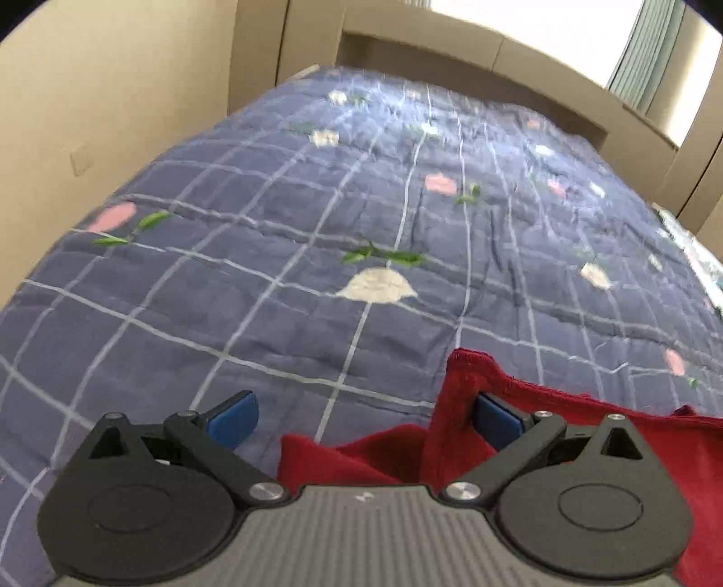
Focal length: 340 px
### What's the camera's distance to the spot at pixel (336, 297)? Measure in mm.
228 millimetres

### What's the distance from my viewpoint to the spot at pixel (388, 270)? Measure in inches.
10.1 inches

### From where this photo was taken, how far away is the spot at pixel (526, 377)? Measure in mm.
217 millimetres

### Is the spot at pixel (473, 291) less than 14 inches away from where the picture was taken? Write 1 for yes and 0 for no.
1

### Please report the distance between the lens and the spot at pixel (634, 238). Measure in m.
0.462 metres

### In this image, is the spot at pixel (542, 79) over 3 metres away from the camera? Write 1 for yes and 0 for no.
0

